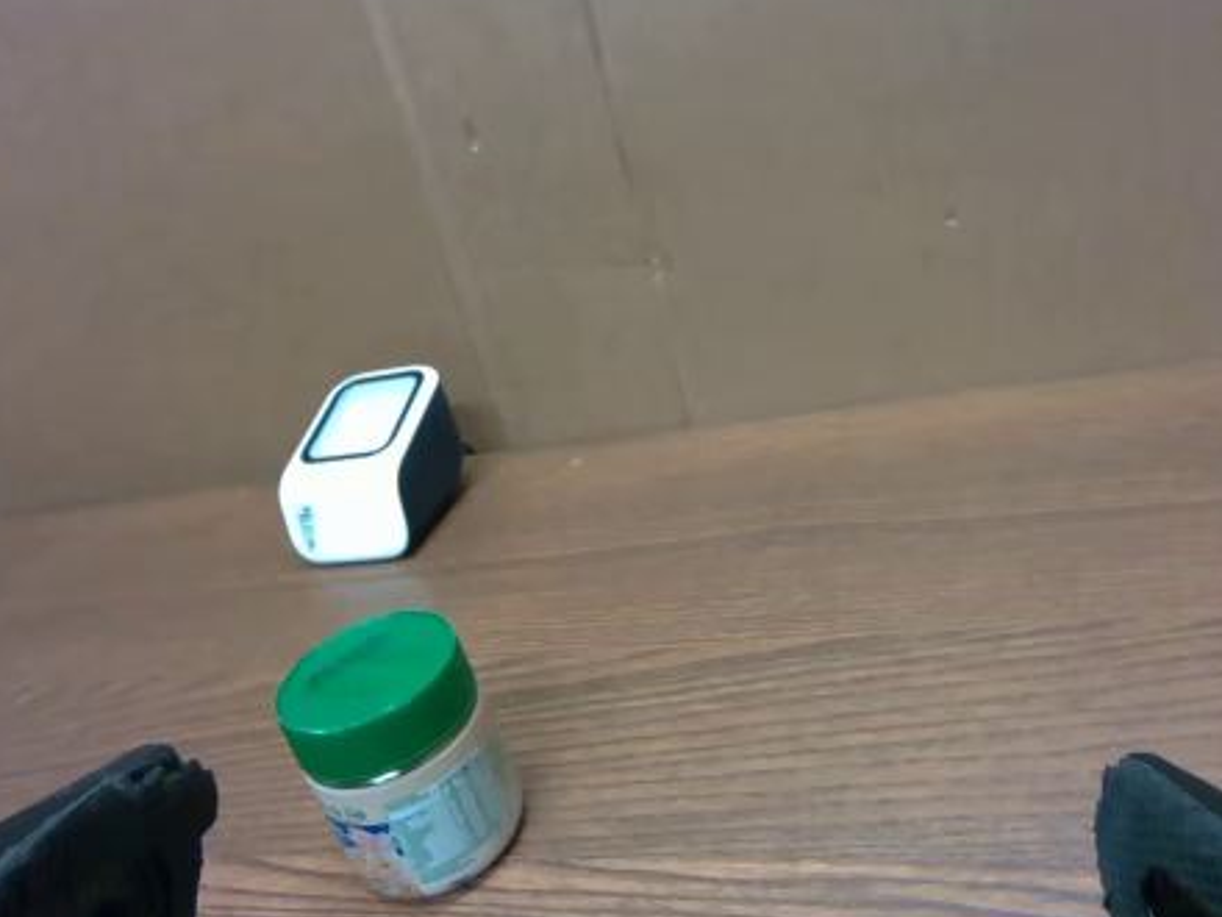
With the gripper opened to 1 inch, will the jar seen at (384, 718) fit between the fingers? no
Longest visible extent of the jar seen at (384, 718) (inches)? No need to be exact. The estimate for the length of the jar seen at (384, 718) is 4 inches.
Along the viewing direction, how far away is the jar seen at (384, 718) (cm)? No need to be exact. The z-distance from the camera to the jar seen at (384, 718) is 29 centimetres.
